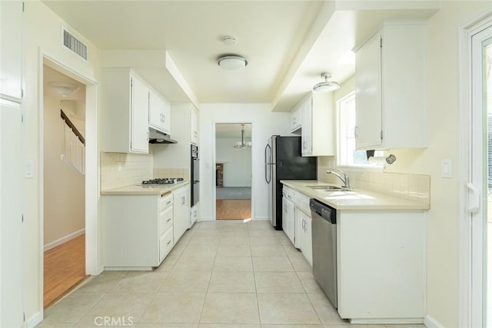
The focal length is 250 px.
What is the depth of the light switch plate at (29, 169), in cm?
185.3
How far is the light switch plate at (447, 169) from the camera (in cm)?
167.7
